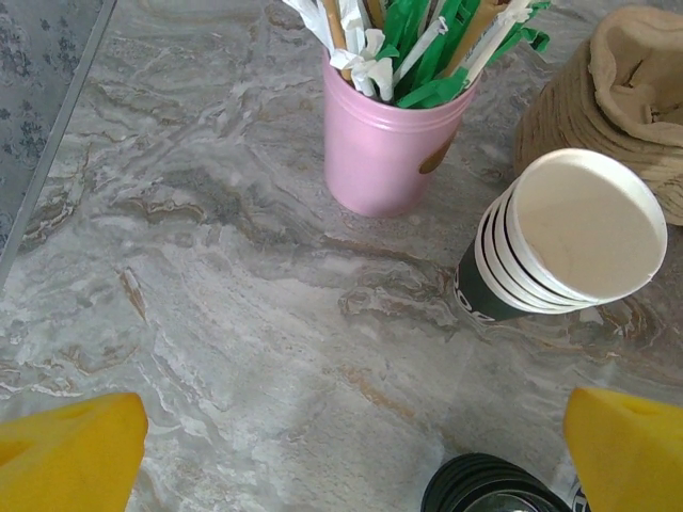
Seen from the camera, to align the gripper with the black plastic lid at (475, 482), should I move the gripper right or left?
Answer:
right
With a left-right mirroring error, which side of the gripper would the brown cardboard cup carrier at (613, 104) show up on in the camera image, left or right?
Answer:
left
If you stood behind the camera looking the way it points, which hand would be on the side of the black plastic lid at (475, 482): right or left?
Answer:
right
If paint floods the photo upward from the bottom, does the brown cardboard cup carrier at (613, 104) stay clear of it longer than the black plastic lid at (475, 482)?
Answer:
yes
